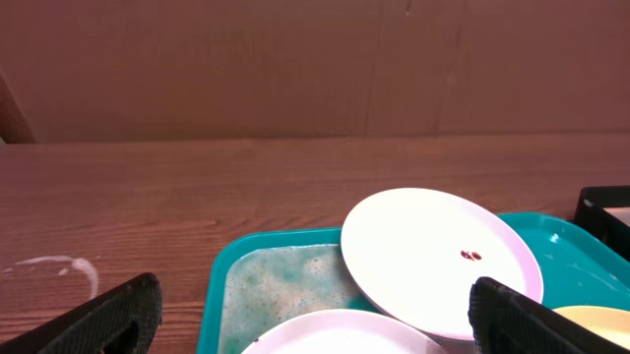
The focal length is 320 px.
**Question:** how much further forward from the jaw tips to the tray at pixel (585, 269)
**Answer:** 18.3 cm in the pointing direction.

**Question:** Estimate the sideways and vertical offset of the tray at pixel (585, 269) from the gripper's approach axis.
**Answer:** Shift 27.9 cm to the right and 15.9 cm down.

